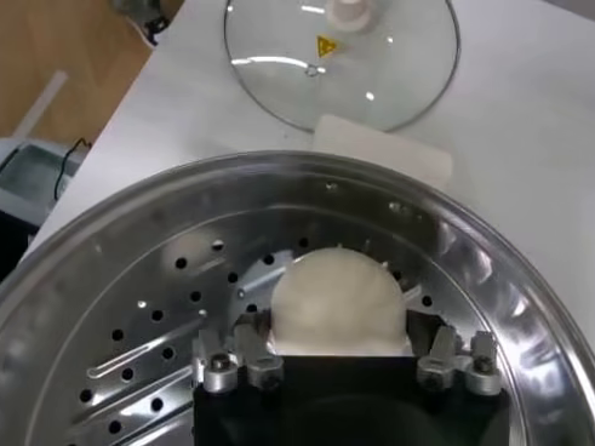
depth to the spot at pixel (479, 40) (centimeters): 48.5
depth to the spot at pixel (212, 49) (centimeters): 47.9
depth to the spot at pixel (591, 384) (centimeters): 16.6
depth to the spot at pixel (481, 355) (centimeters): 15.3
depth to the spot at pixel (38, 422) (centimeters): 21.7
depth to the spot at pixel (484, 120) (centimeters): 45.5
